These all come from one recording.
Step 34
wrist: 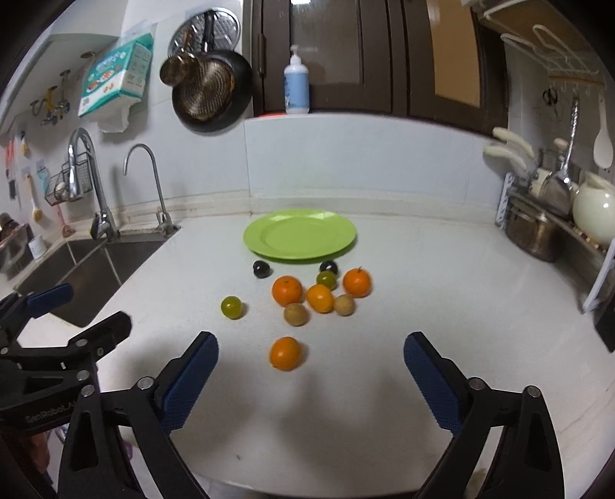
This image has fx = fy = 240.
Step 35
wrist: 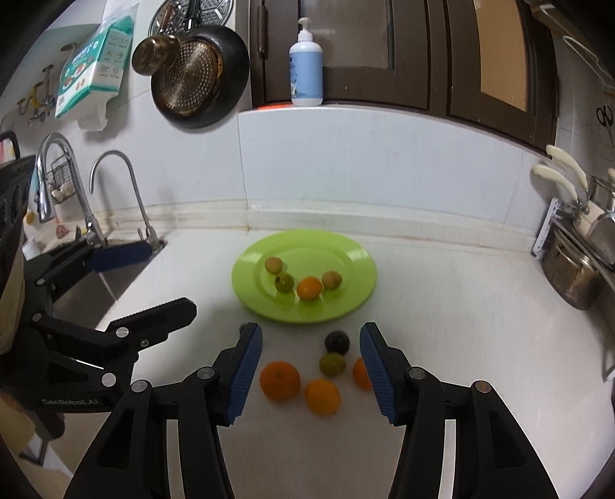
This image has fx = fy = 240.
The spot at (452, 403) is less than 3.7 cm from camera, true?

No

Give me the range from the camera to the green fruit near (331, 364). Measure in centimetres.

21.9

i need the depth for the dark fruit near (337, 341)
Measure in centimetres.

24.0

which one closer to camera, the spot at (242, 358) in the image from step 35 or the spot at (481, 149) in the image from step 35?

spot at (242, 358) in the image from step 35

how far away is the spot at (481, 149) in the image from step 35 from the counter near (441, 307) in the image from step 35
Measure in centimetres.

30.7

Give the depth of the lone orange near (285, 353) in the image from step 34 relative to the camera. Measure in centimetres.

21.1

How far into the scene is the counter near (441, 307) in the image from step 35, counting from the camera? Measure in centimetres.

30.1

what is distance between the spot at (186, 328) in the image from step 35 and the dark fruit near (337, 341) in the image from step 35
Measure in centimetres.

19.6

